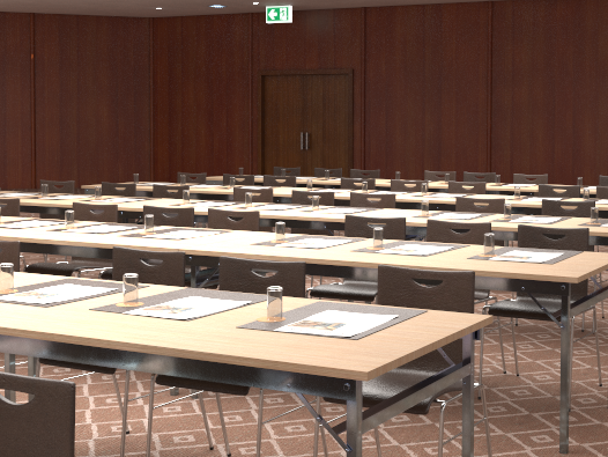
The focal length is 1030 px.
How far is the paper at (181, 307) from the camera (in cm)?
381.6
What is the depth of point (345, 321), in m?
3.535
